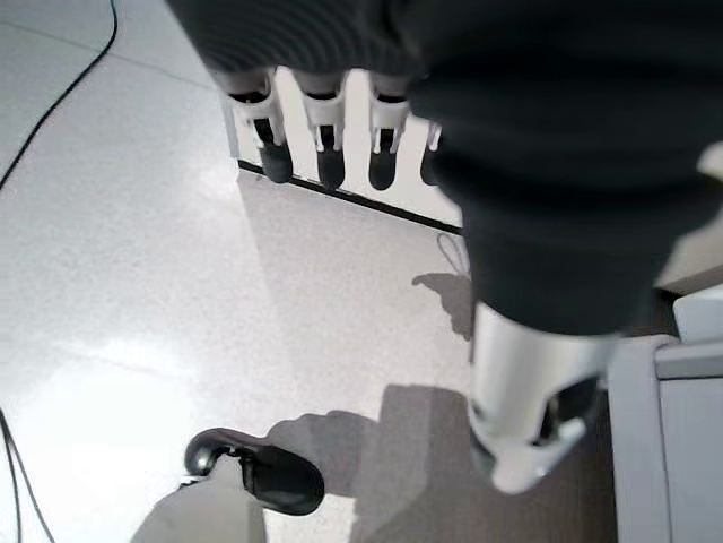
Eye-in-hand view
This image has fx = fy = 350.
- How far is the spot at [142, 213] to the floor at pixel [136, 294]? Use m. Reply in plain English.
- Roughly 0.141 meters in a straight line.
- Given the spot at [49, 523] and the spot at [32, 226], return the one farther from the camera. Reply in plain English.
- The spot at [32, 226] lies farther out.
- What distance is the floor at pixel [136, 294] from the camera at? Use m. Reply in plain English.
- About 0.524 meters from the camera.
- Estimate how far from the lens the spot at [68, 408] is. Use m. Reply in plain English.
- About 0.463 meters from the camera.
